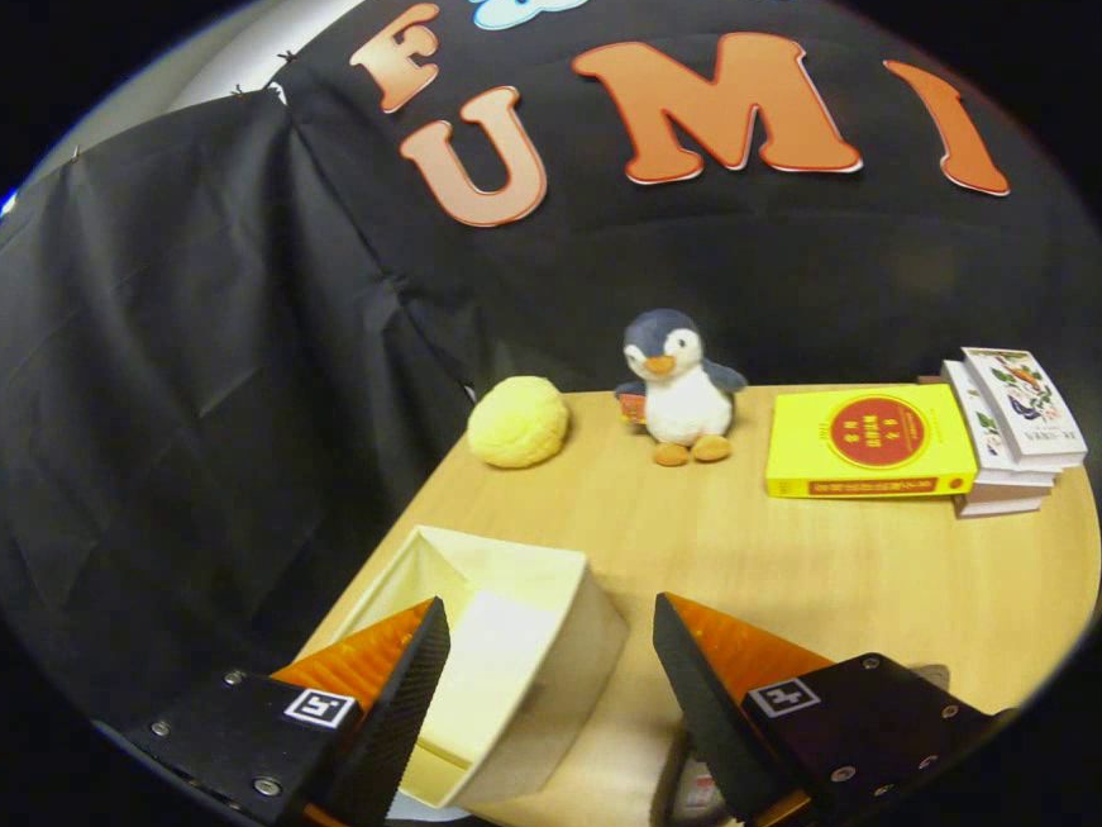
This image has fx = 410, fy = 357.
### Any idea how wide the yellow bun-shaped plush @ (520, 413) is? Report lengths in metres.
0.149 metres, roughly.

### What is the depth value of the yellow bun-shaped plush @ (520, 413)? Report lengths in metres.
Looks like 0.592 metres.

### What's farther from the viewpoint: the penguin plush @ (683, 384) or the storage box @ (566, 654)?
the penguin plush

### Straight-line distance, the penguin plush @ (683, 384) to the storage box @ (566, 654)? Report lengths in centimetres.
37.5 centimetres or so.

